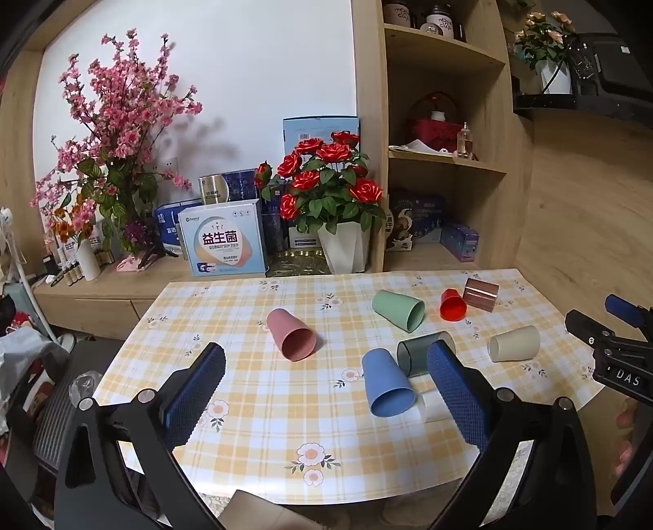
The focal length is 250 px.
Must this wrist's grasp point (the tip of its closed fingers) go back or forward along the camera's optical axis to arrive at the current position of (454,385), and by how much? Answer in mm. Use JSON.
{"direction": "back", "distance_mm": 48}

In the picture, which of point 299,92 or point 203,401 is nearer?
point 203,401

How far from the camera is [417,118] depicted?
0.76 metres

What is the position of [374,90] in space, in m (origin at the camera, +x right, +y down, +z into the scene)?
(0.136, -0.491, 0.547)

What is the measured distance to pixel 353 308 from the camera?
59.6 centimetres

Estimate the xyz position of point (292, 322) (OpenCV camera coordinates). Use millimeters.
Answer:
(-60, 95, 457)

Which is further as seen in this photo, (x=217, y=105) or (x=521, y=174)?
(x=217, y=105)

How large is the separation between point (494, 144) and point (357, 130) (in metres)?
0.49

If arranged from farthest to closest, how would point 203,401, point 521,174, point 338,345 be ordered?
1. point 521,174
2. point 338,345
3. point 203,401

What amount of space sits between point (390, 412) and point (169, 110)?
1.06m

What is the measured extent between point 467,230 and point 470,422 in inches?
36.60

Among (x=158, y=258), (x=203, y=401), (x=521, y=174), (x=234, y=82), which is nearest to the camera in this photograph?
(x=203, y=401)

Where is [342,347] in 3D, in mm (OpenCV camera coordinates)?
(35, 152, 484)

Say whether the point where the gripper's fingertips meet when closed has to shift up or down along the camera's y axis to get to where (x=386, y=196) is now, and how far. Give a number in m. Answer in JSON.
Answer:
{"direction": "up", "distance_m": 0.231}

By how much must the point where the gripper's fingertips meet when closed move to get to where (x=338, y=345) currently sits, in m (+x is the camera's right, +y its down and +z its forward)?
(0.029, 0.115, 0.359)

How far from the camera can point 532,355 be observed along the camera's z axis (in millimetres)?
361

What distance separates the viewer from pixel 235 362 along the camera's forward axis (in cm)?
44.7

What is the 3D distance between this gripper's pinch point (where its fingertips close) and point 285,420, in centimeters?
29.4

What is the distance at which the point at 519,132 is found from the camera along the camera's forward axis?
0.52 metres

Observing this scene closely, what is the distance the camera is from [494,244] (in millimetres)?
712

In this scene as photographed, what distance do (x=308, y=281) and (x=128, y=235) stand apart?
859 millimetres

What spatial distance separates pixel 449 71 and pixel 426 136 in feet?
1.06

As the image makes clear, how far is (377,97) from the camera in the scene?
0.54 metres

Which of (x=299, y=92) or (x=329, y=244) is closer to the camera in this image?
(x=329, y=244)

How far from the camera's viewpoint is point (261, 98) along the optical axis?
2.588 ft

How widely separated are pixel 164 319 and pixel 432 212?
1011 mm

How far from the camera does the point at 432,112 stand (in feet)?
2.39
